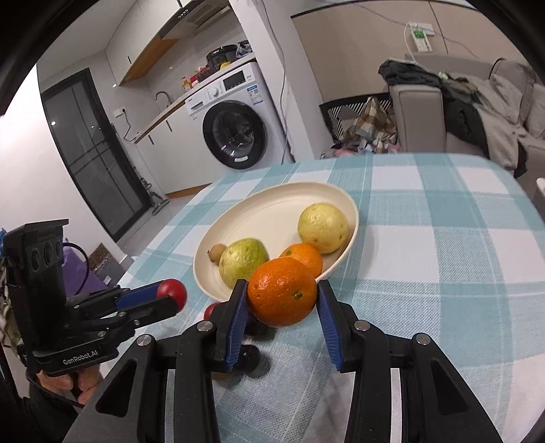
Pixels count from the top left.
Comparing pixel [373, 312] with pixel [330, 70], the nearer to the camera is pixel [373, 312].
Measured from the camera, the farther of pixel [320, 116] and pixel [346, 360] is pixel [320, 116].
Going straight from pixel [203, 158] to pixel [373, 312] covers 1.746 m.
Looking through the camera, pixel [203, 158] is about 1.570 m away.
